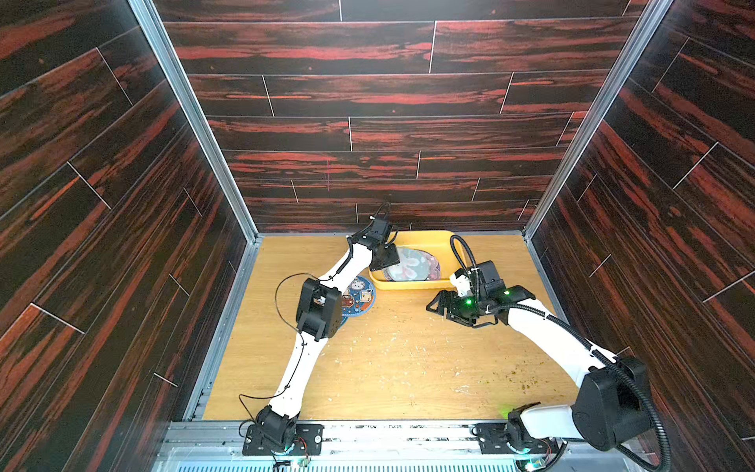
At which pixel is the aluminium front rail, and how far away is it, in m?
(219, 446), 0.739 m
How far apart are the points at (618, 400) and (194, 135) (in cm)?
117.7
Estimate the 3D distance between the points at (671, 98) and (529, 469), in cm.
92.4
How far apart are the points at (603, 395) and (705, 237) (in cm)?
44.9
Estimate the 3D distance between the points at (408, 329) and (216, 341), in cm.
64.7
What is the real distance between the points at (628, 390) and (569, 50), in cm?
83.9
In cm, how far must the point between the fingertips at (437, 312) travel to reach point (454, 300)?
10.6
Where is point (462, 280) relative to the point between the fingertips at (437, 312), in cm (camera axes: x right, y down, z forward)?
5.8, -9.8, -5.3
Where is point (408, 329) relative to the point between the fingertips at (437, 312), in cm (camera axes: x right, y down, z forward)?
-7.2, 7.3, 10.6
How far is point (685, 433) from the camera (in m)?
0.631
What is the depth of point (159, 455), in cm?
73.2
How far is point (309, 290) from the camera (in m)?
0.649
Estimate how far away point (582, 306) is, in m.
0.938
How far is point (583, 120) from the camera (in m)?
0.886
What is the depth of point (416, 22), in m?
0.690
